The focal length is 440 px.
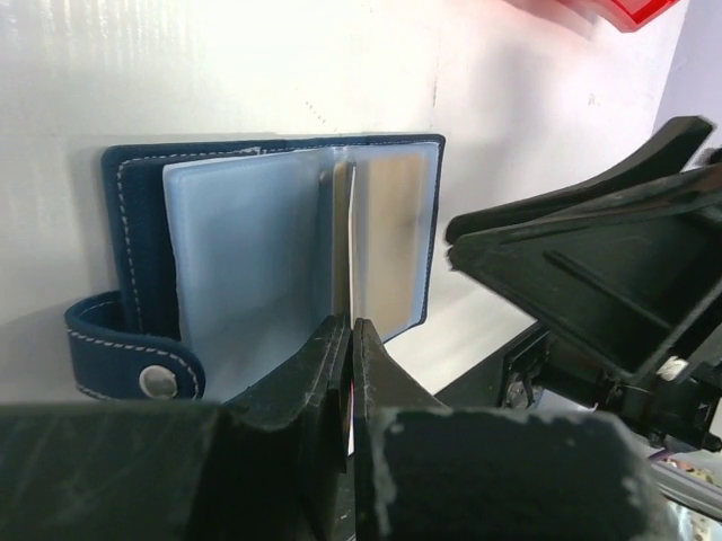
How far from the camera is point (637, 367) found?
16.2 cm

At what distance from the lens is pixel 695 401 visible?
1.171 ft

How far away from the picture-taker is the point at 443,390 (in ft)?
1.038

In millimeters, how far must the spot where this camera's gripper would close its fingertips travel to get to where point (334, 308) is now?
29

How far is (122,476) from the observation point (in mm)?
31

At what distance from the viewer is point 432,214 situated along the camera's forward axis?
225 millimetres

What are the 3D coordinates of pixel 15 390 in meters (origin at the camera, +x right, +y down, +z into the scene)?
(-0.090, 0.030, 0.112)

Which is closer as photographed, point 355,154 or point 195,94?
point 195,94

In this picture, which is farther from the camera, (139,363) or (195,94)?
(195,94)

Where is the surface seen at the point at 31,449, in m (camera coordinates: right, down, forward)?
(-0.025, 0.013, 0.032)

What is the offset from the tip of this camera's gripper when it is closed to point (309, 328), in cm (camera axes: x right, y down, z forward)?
(-1.8, 0.5, 2.6)

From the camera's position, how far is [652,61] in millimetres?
480

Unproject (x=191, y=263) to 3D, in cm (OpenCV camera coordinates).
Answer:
(-5.0, -0.3, 12.7)

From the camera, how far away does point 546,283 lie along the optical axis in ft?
0.560

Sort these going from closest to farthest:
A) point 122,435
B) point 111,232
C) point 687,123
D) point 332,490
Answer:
point 122,435 → point 332,490 → point 111,232 → point 687,123

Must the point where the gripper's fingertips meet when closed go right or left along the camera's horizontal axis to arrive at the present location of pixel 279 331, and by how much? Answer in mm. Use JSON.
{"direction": "left", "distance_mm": 28}

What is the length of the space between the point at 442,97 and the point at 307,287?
118 mm

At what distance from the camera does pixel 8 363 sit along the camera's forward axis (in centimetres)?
10.9

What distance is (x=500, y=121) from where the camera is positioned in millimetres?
263

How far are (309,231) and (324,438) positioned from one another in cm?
9.8

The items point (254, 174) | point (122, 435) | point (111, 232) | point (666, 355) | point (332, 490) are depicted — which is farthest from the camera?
point (666, 355)

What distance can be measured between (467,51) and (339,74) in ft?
0.298

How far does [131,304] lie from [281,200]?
0.057 m

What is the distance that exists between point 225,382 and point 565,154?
0.331 meters

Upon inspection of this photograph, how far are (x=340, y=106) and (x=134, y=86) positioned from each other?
0.075 meters

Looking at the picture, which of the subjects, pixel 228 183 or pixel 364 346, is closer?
pixel 364 346

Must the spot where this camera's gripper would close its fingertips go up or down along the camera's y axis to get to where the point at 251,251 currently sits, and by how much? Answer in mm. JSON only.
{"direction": "up", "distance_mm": 24}
